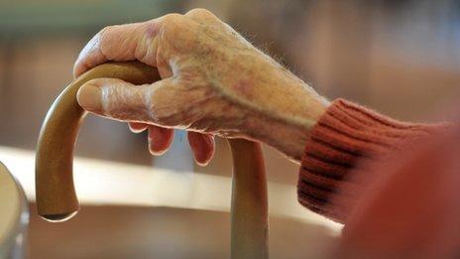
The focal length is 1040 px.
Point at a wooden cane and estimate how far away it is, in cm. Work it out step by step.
Pixel: (65, 141)
Edges: (42, 131), (266, 204)
Span in the image = sqrt((266 - 42)**2 + (204 - 131)**2) = 236 px
Actual span ~ 13.7 cm
Distance = focal length * actual span / span in the image = 1040 * 13.7 / 236 = 60.4 cm
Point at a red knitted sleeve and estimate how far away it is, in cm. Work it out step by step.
Pixel: (346, 152)
Edges: (298, 198), (388, 117)
Span in the image = sqrt((388 - 298)**2 + (198 - 117)**2) = 121 px
Actual span ~ 7.3 cm
Distance = focal length * actual span / span in the image = 1040 * 7.3 / 121 = 62.7 cm
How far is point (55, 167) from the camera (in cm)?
59.4
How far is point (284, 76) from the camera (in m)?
0.646
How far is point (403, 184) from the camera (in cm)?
47.9
